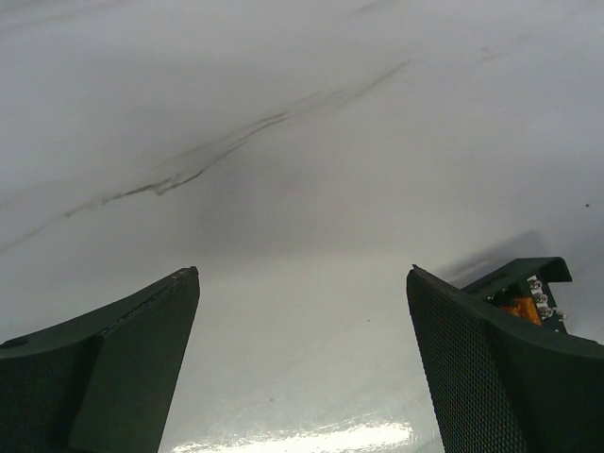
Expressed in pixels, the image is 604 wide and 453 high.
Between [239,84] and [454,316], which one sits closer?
[454,316]

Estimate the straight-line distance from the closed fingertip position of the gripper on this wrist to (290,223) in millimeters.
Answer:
84

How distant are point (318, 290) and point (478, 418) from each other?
14.8 centimetres

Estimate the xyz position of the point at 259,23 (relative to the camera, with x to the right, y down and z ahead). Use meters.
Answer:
(-0.028, -0.133, 0.239)

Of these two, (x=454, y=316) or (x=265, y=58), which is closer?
(x=454, y=316)

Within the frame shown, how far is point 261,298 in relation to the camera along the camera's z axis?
222mm

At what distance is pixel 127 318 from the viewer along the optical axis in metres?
0.096

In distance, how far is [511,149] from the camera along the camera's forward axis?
279 millimetres

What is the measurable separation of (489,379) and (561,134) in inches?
11.45

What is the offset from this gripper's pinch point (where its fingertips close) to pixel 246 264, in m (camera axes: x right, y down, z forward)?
(-0.027, 0.004, 0.072)

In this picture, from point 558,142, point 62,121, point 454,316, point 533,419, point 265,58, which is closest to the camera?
point 533,419

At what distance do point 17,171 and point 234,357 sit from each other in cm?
15.7

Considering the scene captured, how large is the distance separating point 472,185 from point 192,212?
7.71 inches

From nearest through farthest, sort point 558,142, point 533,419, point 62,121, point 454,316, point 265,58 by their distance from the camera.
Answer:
point 533,419 → point 454,316 → point 62,121 → point 265,58 → point 558,142

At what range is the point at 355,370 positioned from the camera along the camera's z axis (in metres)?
0.232

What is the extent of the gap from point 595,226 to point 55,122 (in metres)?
0.387

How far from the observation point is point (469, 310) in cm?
9.6

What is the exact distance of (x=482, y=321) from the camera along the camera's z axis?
8.8 centimetres

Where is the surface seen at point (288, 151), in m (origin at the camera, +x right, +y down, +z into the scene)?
(-0.009, -0.049, 0.235)

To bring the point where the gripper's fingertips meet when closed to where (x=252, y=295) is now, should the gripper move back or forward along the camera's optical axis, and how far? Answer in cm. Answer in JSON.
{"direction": "forward", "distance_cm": 7.1}

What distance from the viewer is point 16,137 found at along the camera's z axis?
0.652 feet

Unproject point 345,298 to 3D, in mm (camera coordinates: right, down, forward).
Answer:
(28, 45, 235)

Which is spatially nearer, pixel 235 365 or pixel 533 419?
pixel 533 419

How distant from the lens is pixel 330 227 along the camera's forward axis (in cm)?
23.7

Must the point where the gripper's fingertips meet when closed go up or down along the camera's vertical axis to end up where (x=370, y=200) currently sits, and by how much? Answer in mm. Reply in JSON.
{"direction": "up", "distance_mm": 36}

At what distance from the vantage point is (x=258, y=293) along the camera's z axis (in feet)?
0.728

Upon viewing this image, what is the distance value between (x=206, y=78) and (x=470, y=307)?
20.0 cm
